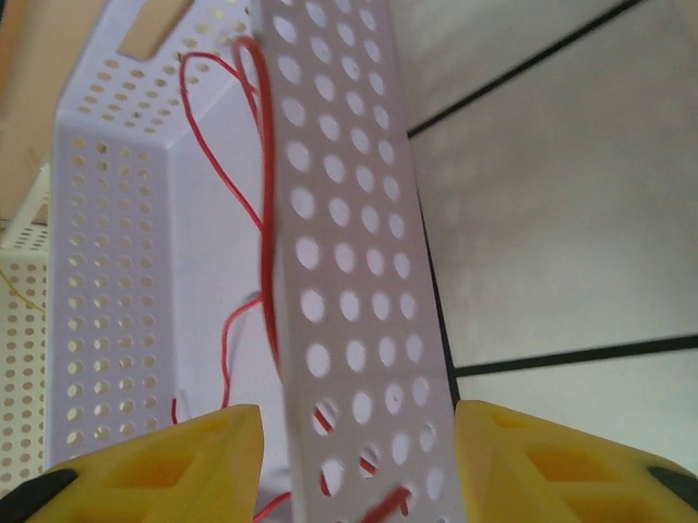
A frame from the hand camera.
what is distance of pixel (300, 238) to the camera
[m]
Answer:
0.119 meters
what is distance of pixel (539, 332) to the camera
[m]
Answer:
0.140 meters
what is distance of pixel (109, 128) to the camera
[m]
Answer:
0.313 meters
